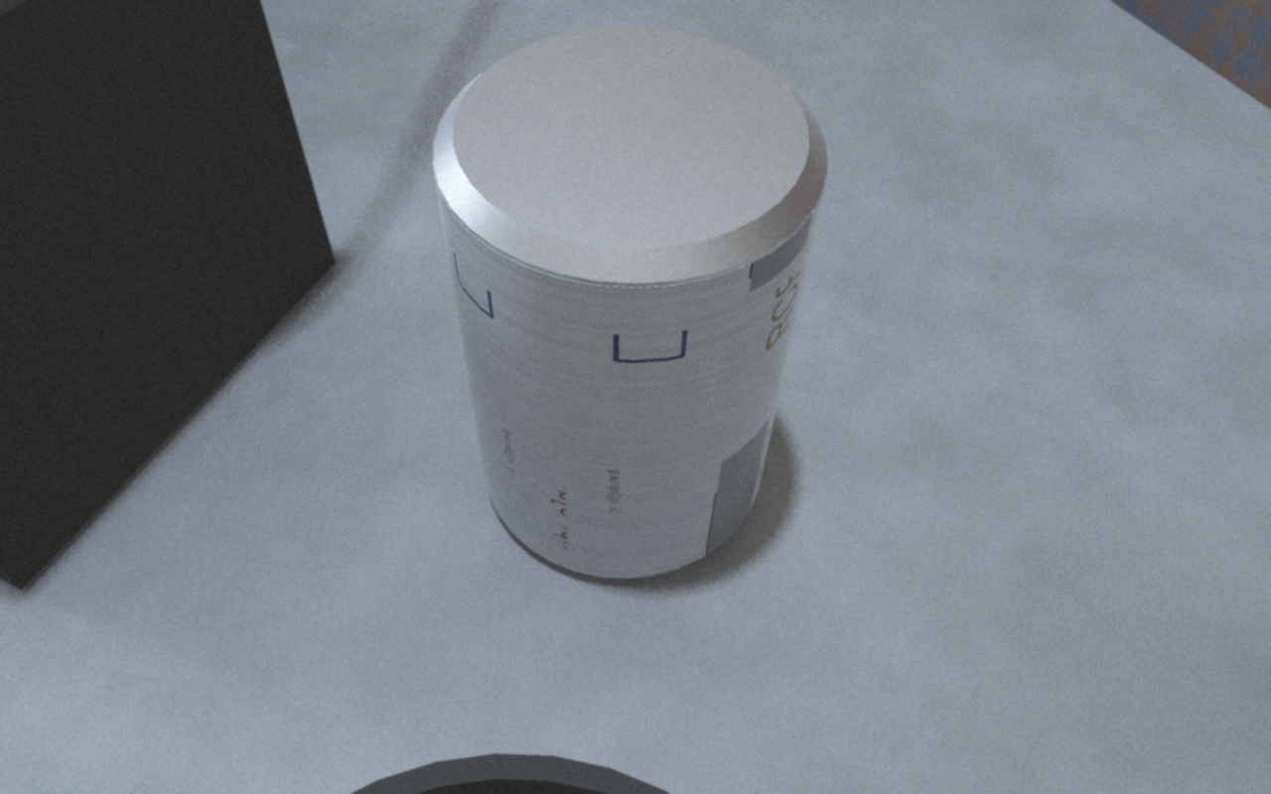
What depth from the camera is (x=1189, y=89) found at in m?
0.389

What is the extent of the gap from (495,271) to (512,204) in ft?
0.040

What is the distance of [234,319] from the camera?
28.1 centimetres

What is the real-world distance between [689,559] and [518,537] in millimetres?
43

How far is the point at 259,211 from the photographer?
27.5 cm

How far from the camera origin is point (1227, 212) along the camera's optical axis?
13.57 inches

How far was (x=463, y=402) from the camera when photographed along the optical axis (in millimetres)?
286

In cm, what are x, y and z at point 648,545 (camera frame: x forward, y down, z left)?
(23.7, 3.5, -0.3)

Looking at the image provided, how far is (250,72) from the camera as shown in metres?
0.253

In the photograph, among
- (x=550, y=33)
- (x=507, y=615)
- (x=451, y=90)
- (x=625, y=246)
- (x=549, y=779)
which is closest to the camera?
(x=549, y=779)

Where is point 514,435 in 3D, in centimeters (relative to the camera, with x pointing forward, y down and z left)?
(21.6, 0.8, 2.6)

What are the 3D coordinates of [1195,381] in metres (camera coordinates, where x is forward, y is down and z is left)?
(0.297, -0.005, -0.164)

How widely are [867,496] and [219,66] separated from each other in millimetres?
194

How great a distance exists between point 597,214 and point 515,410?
0.171 feet

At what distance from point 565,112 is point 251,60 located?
107 mm

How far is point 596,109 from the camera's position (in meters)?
0.191

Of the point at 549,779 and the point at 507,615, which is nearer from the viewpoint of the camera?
the point at 549,779

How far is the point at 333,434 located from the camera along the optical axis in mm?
278

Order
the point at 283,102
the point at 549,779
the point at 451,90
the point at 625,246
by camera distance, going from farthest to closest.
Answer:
the point at 451,90, the point at 283,102, the point at 625,246, the point at 549,779

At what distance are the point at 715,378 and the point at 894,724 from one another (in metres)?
0.097

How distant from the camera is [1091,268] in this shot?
12.84 inches

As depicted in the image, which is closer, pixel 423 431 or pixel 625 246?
pixel 625 246
